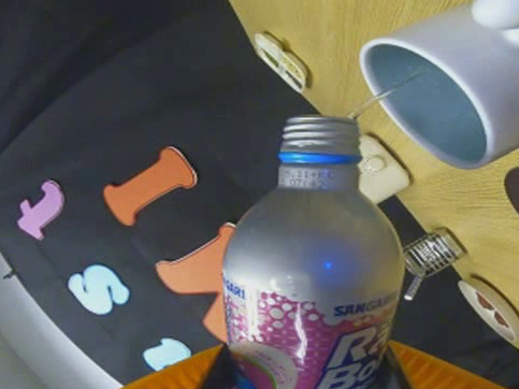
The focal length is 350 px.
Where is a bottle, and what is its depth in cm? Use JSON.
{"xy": [311, 258], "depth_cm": 9.6}
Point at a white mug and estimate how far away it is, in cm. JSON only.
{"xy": [506, 68], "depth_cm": 6.5}
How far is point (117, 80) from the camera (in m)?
0.797
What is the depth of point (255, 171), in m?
0.871
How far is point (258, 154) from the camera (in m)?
0.860
